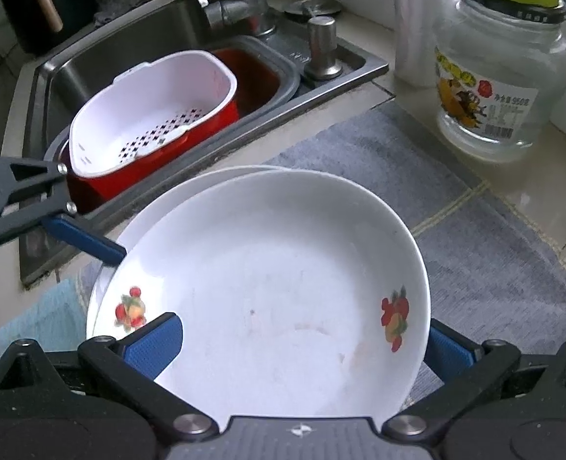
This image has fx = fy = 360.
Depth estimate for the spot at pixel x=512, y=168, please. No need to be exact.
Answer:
Close to 0.25 meters.
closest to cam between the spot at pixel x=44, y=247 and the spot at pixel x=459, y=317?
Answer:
The spot at pixel x=459, y=317.
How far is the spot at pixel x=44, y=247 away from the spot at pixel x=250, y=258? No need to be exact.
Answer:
Approximately 0.25 meters.
